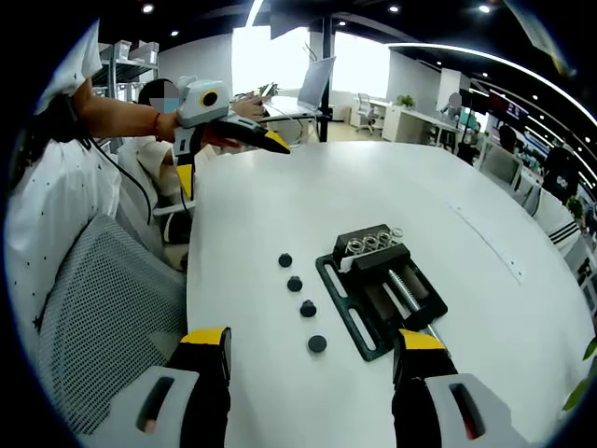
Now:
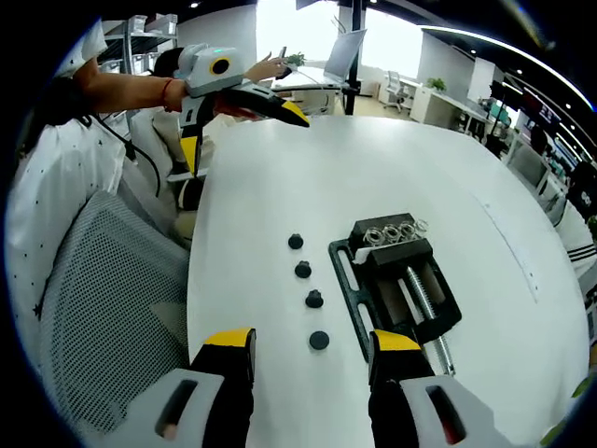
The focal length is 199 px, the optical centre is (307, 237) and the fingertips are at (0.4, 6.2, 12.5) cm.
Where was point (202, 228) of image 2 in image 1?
[196, 253]
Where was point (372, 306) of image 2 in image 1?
[361, 309]
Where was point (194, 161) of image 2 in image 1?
[190, 187]
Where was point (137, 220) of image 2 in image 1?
[136, 245]
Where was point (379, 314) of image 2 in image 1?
[368, 314]
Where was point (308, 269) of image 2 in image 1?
[299, 283]
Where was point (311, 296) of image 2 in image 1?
[304, 306]
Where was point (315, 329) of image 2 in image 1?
[312, 334]
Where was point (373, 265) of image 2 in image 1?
[357, 271]
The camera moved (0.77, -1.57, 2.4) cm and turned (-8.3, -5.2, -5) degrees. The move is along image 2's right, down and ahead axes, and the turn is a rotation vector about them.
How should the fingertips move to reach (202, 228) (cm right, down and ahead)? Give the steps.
In image 1: (196, 253)
Lens distortion: too large to triangulate
Estimated depth ≈ 26.7 cm
Right of the camera ≈ -15.5 cm
Down from the camera ≈ -1.4 cm
Offset = (right, down, depth) − fingertips = (-15.5, -1.4, 26.7) − (0.4, 6.2, 12.5) = (-15.9, -7.6, 14.2) cm
Would closing now pinch that exact spot? no
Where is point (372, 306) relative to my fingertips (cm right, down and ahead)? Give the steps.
In image 1: (361, 309)
Lens distortion: small
With the camera's turn undone = (361, 309) rotated by (8.3, 5.2, 5) degrees = (373, 284)
Shift in y = 284 − 306 = -22 px
Pixels from centre = 284 − 237 = 47 px
Depth = (focal length × move down − pixels from centre × move ahead) / shift = (199 × (-1.57) − 47 × 2.4) / (-22) = (-312.43 − 112.8) / (-22) = -425.23 / (-22) = 19.3 cm
Right of the camera ≈ 6.9 cm
Down from the camera ≈ 7.3 cm
Offset = (right, down, depth) − fingertips = (6.9, 7.3, 19.3) − (0.4, 6.2, 12.5) = (6.5, 1.1, 6.8) cm
Would closing now pinch that exact spot? no
